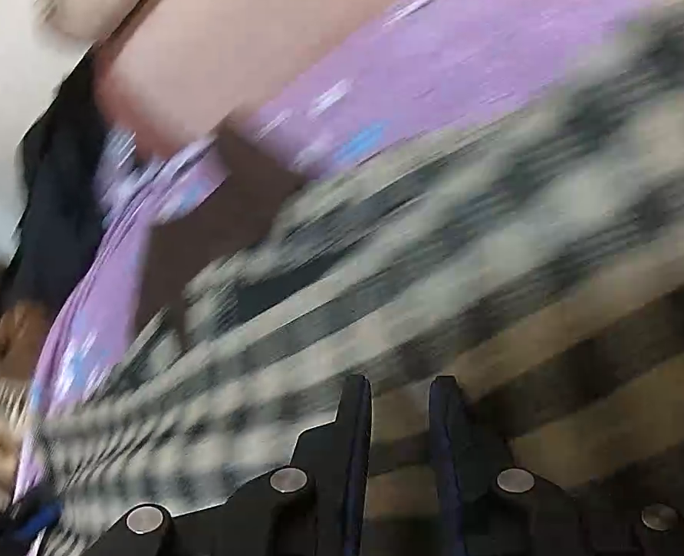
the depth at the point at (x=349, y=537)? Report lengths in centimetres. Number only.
7.0
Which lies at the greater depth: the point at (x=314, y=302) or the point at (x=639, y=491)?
point at (x=314, y=302)
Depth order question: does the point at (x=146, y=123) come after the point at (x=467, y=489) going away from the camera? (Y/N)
Y
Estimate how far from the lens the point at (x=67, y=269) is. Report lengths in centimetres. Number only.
55.6
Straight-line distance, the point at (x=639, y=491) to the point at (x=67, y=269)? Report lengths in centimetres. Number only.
64.6
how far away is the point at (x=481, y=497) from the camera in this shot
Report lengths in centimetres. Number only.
7.4
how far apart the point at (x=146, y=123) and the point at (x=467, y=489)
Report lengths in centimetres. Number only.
55.6
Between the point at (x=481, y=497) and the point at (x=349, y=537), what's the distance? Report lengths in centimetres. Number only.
2.4
